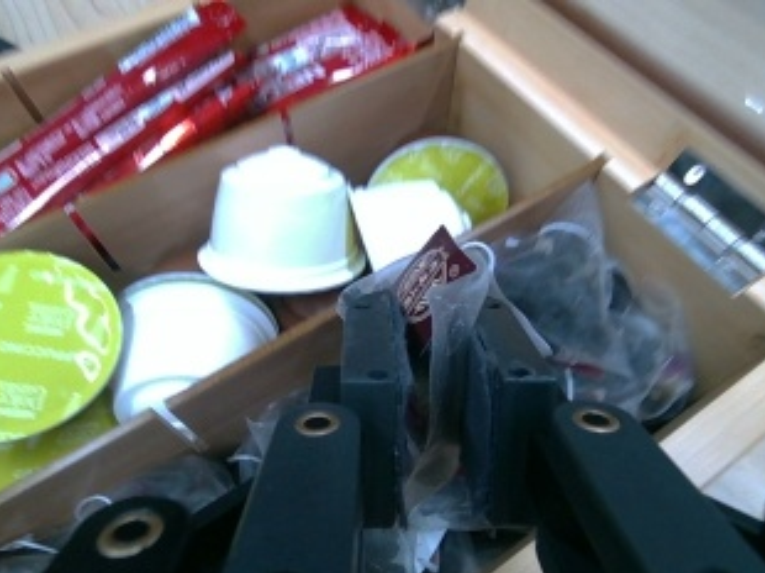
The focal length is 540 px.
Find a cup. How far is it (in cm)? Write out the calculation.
Position in the image: (280, 250)
Edges: (281, 146), (281, 292)
Span in pixels = 292 - 146 = 146 px
Real span ≈ 4.4 cm
Depth = focal length × real span / span in pixels = 540 × 4.4 / 146 = 16.3 cm
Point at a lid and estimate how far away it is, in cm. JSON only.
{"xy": [1, 339], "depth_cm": 13.4}
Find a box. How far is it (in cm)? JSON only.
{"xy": [521, 82], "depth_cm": 17.4}
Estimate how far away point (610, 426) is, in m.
0.068
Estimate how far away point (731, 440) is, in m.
0.116
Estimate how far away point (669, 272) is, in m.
0.152
